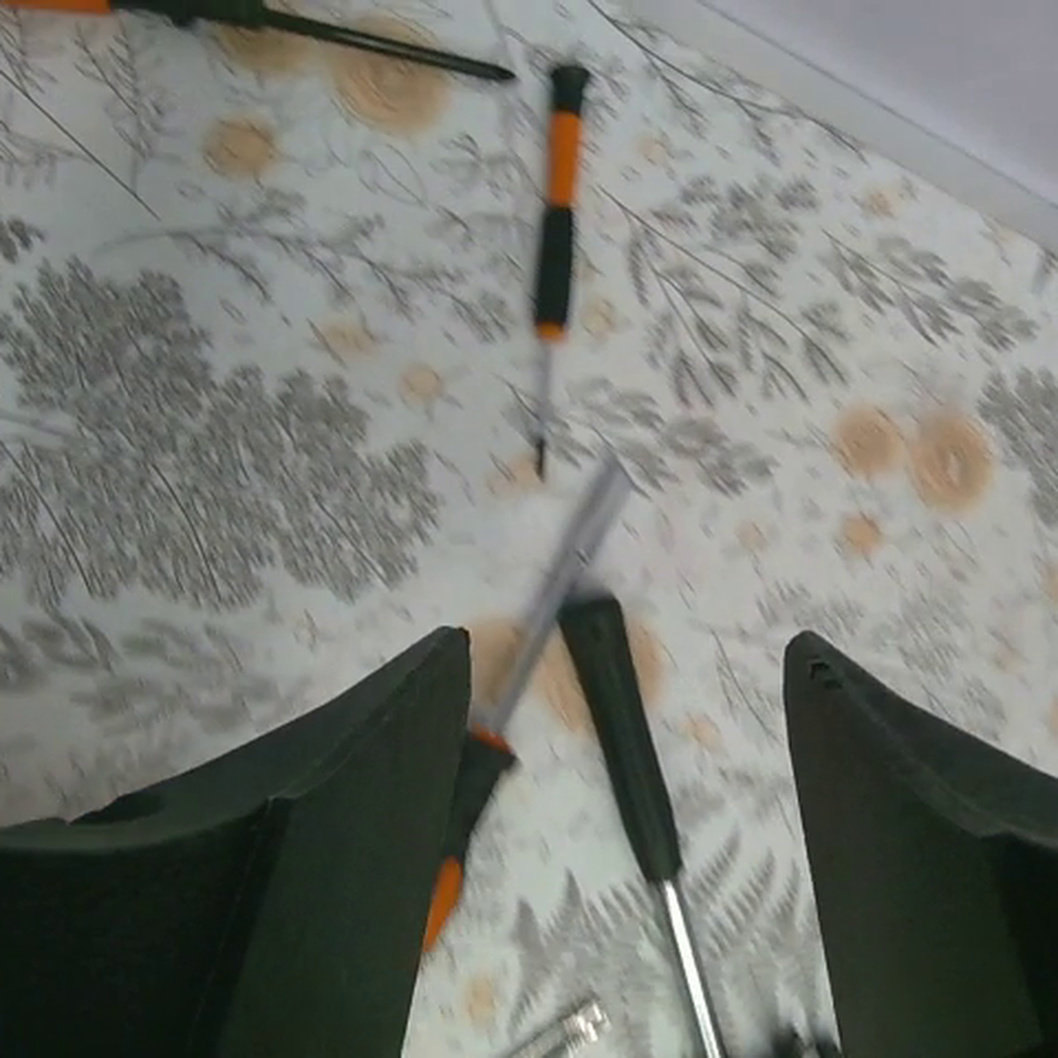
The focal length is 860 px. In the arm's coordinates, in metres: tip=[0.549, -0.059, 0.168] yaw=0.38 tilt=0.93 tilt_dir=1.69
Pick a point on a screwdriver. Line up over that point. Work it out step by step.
Screwdriver: pixel (591, 622)
Going straight down, the gripper lands at: (480, 598)
Gap right in the picture ≈ 0.036 m
Gap up in the picture ≈ -0.008 m
Picture right, in the arm's axes = (cos(yaw), sin(yaw)) = (cos(0.38), sin(0.38)) = (0.929, 0.371)
Picture up, in the arm's axes = (-sin(yaw), cos(yaw)) = (-0.371, 0.929)
Move = gap right * picture right + gap up * picture up = 0.036 * (0.929, 0.371) + (-0.008) * (-0.371, 0.929) = (0.036, 0.006) m
Goal = tip + move = (0.549, -0.059) + (0.036, 0.006) = (0.585, -0.053) m
Length of the move = sqrt(0.036^2 + 0.006^2) = 0.036 m
Lined up already (within 0.02 m)? 0.036 >= 0.02, so no
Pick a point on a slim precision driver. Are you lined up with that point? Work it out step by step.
Slim precision driver: pixel (567, 78)
Going straight down, the gripper lands at: (480, 598)
Gap right in the picture ≈ 0.025 m
Gap up in the picture ≈ 0.182 m
Picture right, in the arm's axes = (cos(yaw), sin(yaw)) = (cos(0.38), sin(0.38)) = (0.929, 0.371)
Picture up, in the arm's axes = (-sin(yaw), cos(yaw)) = (-0.371, 0.929)
Move = gap right * picture right + gap up * picture up = 0.025 * (0.929, 0.371) + 0.182 * (-0.371, 0.929) = (-0.044, 0.178) m
Goal = tip + move = (0.549, -0.059) + (-0.044, 0.178) = (0.505, 0.119) m
Length of the move = sqrt((-0.044)^2 + 0.178^2) = 0.183 m
Lined up (within 0.02 m)? 0.183 >= 0.02, so no
